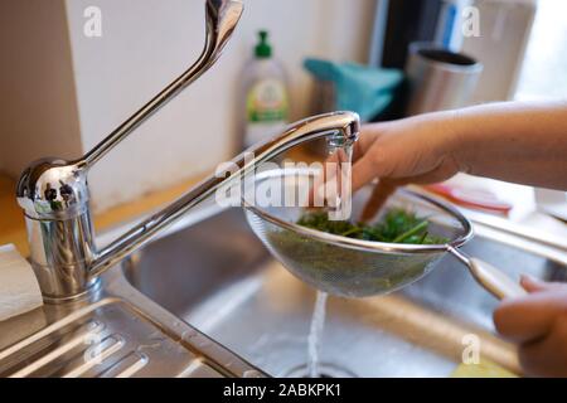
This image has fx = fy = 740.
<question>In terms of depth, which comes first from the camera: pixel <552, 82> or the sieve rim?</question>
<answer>the sieve rim</answer>
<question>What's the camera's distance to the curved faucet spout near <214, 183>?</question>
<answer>63.9cm</answer>
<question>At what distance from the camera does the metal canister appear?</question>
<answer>103.0cm</answer>
